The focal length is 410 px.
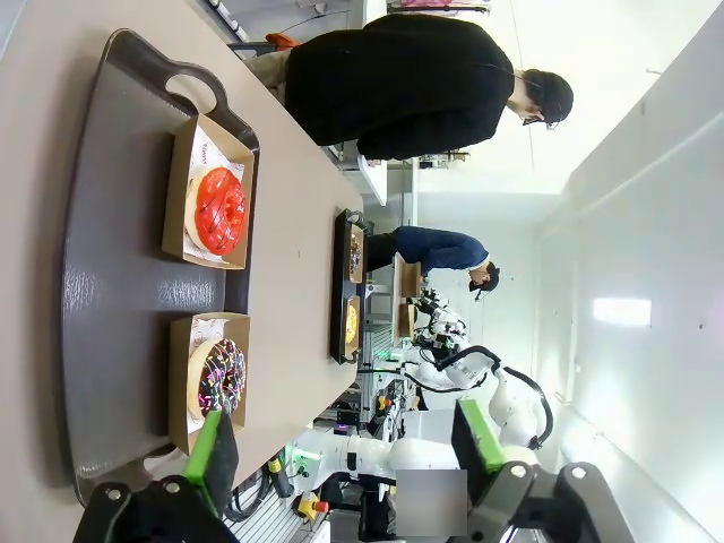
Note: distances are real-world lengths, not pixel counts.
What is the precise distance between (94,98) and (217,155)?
200 millimetres

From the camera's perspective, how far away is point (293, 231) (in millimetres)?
753

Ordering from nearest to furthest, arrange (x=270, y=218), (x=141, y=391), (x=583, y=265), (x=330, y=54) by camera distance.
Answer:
(x=141, y=391)
(x=270, y=218)
(x=330, y=54)
(x=583, y=265)

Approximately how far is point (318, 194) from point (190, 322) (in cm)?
56.7

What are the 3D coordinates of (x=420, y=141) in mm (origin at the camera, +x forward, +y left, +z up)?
(1018, -171, 358)

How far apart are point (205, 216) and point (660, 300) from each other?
2.845 m

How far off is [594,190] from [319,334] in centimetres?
341.9

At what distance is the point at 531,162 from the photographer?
4.109 meters

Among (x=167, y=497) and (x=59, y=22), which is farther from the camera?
(x=59, y=22)

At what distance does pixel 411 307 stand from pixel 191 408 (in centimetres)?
248.1

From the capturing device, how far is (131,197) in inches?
12.81

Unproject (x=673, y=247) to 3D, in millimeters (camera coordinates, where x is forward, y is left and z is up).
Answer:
(2027, -2006, 204)

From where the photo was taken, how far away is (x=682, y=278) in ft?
6.302

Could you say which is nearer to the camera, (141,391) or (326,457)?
(141,391)

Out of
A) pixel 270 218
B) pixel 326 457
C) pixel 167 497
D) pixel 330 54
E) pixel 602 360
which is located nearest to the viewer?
pixel 167 497

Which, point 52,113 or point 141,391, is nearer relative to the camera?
point 52,113

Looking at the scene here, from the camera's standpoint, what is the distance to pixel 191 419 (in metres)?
0.377

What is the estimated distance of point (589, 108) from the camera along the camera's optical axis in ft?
11.993

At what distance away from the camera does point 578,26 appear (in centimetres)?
305.0

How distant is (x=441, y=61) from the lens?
2.930 feet

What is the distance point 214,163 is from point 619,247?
10.937ft

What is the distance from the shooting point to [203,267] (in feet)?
1.474

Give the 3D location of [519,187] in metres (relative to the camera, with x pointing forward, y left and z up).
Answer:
(4.143, -1.795, 1.003)
